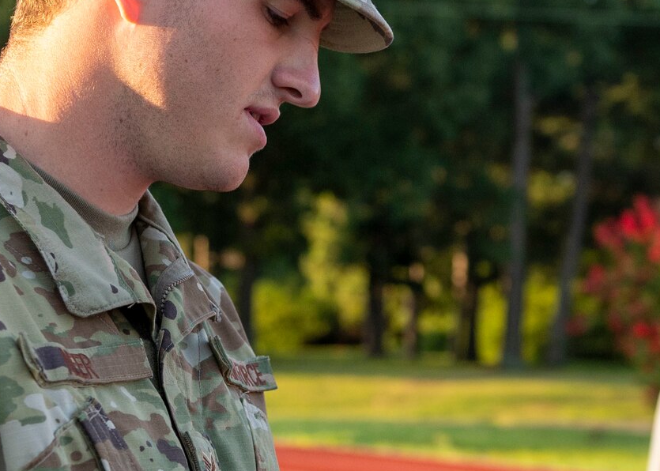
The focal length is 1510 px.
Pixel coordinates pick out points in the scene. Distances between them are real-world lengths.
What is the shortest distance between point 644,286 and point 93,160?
1473 centimetres

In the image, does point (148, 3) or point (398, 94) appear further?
point (398, 94)

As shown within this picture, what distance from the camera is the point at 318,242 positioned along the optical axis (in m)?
45.3

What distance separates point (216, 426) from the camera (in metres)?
1.86

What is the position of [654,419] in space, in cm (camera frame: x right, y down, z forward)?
(454, 257, 2081)

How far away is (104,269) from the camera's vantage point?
1.72 metres

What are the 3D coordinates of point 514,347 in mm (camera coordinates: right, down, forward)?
(4484, 2722, 36411)

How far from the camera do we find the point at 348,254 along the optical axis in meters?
41.4

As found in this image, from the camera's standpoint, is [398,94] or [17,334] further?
[398,94]

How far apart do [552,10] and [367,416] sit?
16.7 m

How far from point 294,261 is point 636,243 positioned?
2208 centimetres

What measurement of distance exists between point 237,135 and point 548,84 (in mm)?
35649

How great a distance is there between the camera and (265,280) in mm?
52681

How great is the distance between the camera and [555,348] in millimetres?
38522

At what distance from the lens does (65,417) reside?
5.03ft

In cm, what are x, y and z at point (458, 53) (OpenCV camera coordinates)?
(295, -418, 3472)

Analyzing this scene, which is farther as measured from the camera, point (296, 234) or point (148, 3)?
point (296, 234)

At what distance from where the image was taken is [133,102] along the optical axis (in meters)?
1.72

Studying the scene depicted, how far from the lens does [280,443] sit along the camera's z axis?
17.5 m

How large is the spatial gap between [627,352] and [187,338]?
1455cm

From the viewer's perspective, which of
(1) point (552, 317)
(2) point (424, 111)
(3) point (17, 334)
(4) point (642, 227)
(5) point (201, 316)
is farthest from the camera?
(1) point (552, 317)

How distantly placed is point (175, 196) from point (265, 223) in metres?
4.01

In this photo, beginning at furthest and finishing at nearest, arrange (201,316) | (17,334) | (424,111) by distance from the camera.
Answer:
1. (424,111)
2. (201,316)
3. (17,334)
